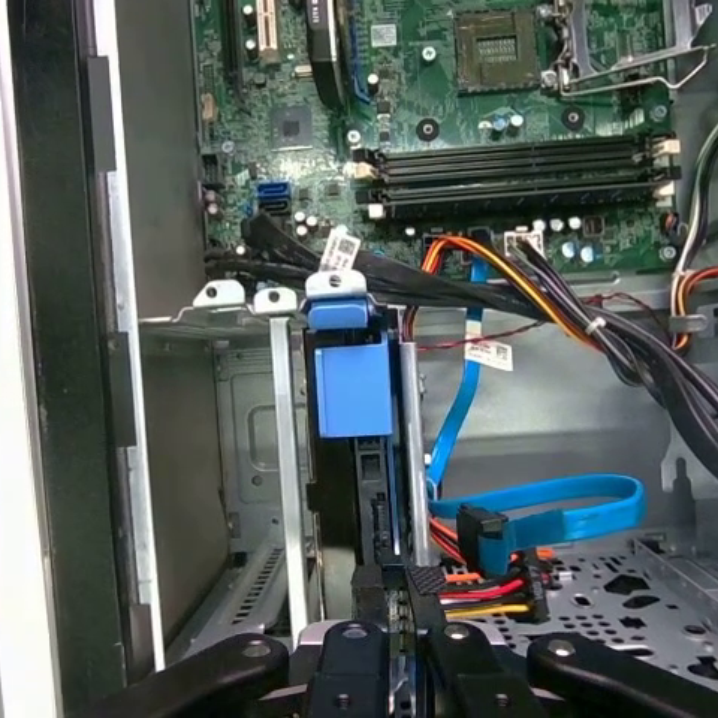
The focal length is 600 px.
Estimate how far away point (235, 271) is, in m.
0.273
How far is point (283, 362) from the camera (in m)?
0.176
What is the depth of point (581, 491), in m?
0.203
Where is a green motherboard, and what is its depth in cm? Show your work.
Location: (442, 78)
Endpoints: (199, 136), (667, 136)
Span in pixels = 667 - 199 = 468 px
Actual span: about 24.1 cm
Distance from the camera = focal length * actual span / span in pixels = 600 * 24.1 / 468 = 30.9 cm
